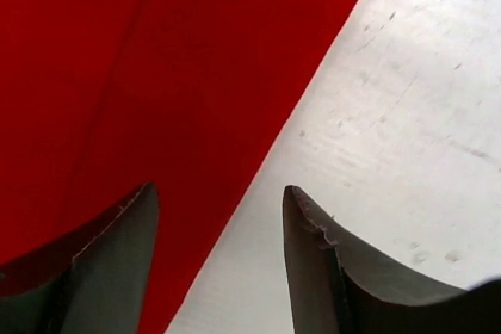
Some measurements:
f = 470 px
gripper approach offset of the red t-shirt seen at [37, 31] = 6.7cm
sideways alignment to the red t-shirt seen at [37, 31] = 7.3cm left
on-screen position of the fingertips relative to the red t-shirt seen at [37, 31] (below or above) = below
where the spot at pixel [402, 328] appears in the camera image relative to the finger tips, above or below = below
